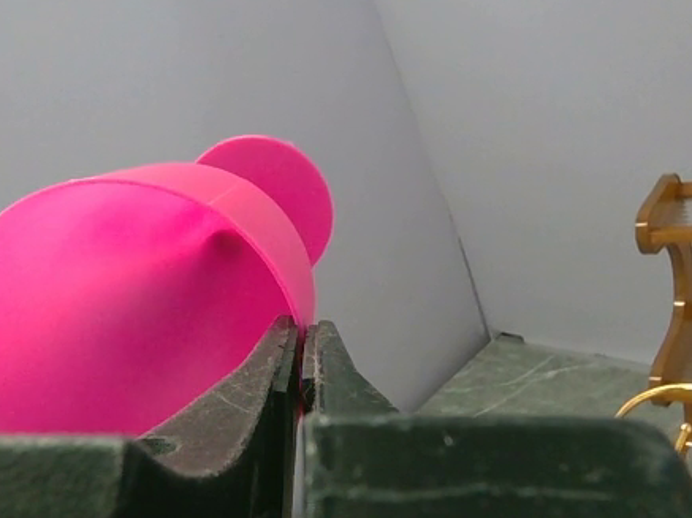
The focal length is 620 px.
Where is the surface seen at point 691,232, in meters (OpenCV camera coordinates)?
(0.280, -0.022, 0.508)

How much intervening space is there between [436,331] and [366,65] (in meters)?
0.408

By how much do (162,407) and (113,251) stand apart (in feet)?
0.148

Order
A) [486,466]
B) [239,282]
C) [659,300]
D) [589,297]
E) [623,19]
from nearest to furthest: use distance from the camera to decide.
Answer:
[486,466]
[239,282]
[623,19]
[659,300]
[589,297]

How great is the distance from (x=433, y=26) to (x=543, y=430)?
82.6 centimetres

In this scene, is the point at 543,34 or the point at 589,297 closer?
the point at 543,34

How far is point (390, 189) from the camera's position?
88.4cm

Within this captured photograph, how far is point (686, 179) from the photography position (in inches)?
26.31

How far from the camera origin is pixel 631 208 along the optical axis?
0.733 metres

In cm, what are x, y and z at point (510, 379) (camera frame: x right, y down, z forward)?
(23.6, 17.3, 90.1)

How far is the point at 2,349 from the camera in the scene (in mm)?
147

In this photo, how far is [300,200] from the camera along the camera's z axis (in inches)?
11.38

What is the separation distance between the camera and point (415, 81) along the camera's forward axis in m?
0.869

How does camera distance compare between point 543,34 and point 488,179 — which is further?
point 488,179

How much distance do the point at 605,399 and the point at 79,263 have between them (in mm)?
772

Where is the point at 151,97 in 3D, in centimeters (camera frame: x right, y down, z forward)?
(-21.0, -17.4, 66.3)

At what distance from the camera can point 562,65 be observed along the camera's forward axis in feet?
2.302

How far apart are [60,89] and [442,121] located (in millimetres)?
494

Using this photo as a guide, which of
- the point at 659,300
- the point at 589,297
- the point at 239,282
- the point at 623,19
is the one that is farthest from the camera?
the point at 589,297

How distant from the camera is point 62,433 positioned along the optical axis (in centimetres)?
15.3

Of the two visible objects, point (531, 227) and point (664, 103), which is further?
point (531, 227)

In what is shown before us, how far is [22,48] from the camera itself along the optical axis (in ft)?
1.914

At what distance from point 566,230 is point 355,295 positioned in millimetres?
290
